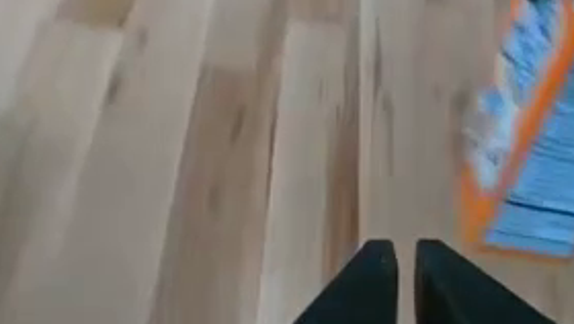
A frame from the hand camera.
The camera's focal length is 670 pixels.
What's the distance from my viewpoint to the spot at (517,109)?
It's roughly 232 mm from the lens.
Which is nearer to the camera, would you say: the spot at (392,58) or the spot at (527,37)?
The spot at (527,37) is nearer.
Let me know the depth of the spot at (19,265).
The camera is 290 mm from the spot at (19,265).
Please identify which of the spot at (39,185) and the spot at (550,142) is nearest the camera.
The spot at (550,142) is nearer the lens.
